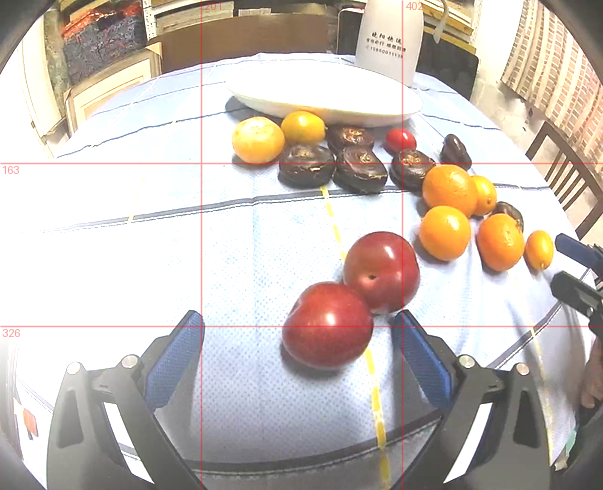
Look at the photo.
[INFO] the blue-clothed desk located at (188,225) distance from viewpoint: 14.7 centimetres
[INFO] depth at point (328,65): 31.1 centimetres
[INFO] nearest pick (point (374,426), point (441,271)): Point (374,426)
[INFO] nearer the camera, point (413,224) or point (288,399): Point (288,399)
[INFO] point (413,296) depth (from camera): 10.3 centimetres
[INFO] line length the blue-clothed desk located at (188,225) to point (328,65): 36.8 centimetres
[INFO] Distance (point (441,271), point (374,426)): 10.5 centimetres
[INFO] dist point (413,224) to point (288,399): 14.1 centimetres
